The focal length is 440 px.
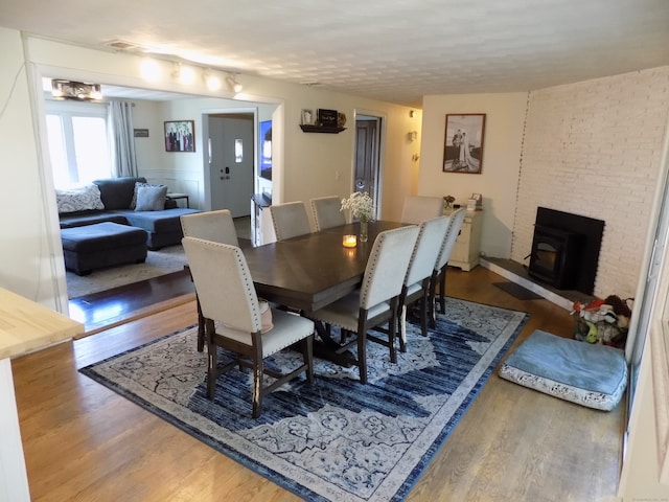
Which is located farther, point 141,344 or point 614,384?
point 141,344

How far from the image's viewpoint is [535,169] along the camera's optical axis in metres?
5.27

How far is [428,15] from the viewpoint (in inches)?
96.3

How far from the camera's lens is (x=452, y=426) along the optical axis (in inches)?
95.7

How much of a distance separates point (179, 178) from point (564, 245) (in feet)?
21.6

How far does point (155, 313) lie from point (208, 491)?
229cm

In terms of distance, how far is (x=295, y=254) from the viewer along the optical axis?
314cm

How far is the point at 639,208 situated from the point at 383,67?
8.45ft

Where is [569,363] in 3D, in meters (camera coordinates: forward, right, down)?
(2.93, 1.56, 0.75)

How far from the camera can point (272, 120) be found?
5.47 meters

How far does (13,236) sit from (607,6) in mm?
3887

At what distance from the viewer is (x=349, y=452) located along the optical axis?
2213 millimetres

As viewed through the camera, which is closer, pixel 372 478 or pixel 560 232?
pixel 372 478

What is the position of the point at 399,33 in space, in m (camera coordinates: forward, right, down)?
(2.85, 0.42, -1.41)

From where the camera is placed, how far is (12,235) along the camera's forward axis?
3068 mm

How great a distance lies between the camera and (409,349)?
3.34m

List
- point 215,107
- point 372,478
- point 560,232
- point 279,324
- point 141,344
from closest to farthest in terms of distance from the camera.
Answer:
1. point 372,478
2. point 279,324
3. point 141,344
4. point 560,232
5. point 215,107

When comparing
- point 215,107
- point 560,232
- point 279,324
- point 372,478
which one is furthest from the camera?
point 215,107

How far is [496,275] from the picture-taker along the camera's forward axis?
5.41 metres

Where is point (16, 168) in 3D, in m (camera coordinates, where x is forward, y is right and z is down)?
(3.03, -2.19, -0.56)

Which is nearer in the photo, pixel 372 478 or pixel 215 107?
pixel 372 478

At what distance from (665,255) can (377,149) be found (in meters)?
5.77

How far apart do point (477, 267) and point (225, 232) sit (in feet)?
11.9
